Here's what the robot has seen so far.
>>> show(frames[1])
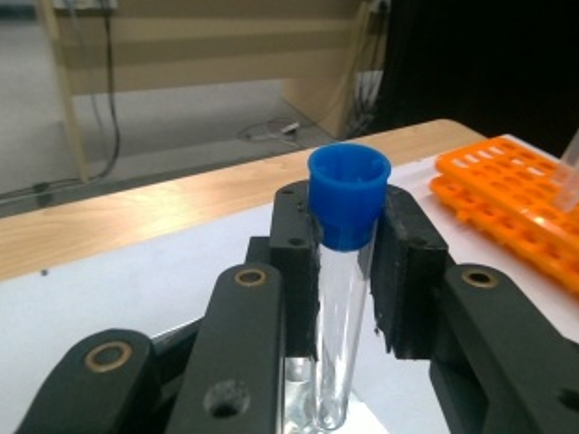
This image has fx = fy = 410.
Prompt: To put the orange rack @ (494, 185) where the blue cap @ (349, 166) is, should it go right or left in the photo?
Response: left

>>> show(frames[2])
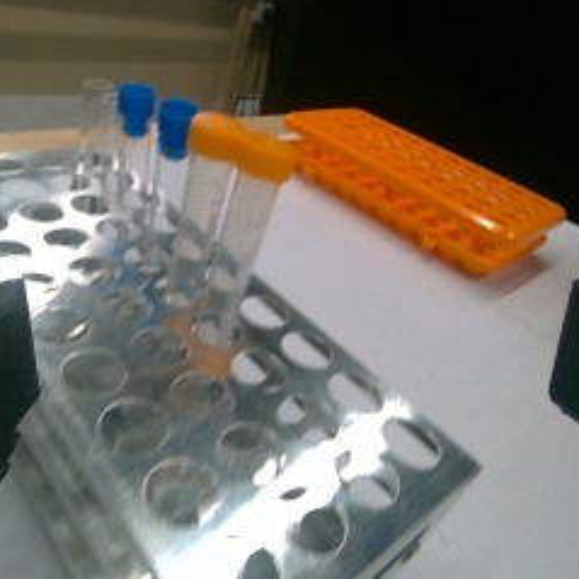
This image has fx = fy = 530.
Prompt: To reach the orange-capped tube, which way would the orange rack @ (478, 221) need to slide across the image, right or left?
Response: left

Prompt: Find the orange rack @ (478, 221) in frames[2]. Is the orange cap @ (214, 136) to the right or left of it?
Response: left

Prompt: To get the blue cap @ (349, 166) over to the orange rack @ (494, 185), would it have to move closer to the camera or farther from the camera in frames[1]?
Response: farther

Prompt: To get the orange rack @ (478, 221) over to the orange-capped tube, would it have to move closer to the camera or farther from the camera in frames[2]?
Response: closer

